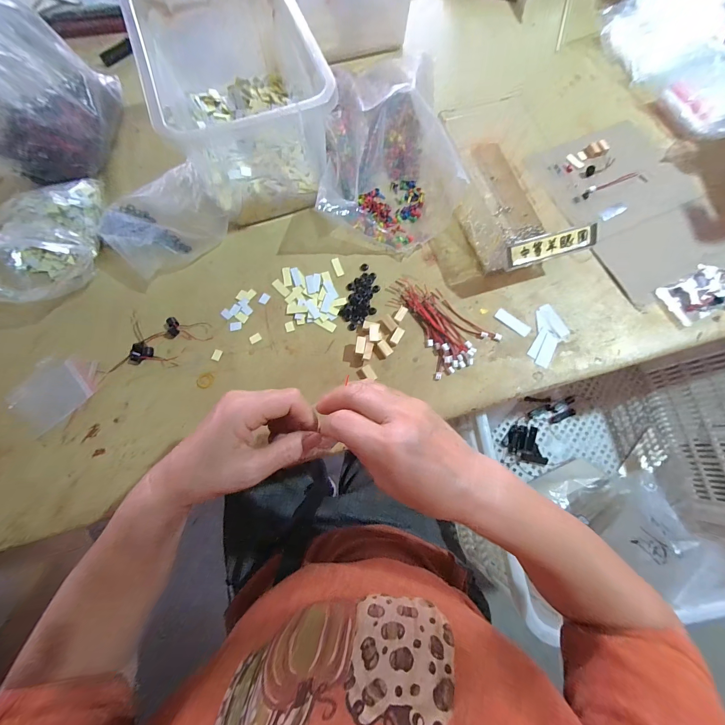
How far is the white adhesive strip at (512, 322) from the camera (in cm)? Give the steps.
Edge pixels: (495, 312), (529, 334)
Physical span ≈ 5.2 cm
Span in the image = √((529 - 495)² + (334 - 312)²) = 40 px
Focal length ≈ 310 px
Depth = focal length × physical span / span in the image = 310 × 5.2 / 40 = 40.3 cm
